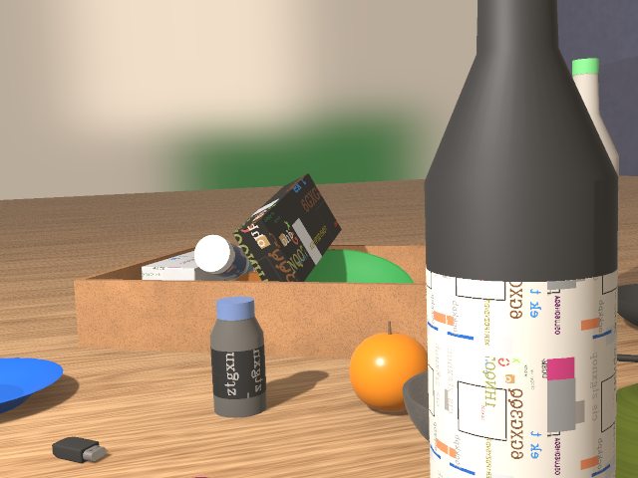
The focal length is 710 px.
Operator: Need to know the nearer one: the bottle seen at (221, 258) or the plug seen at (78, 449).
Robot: Should be the plug.
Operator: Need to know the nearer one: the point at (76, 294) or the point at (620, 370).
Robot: Should be the point at (620, 370).
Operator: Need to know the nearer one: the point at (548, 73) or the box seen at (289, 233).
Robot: Should be the point at (548, 73).
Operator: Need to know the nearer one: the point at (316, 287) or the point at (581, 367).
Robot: Should be the point at (581, 367).
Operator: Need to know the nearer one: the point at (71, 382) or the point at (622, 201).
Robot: Should be the point at (71, 382).
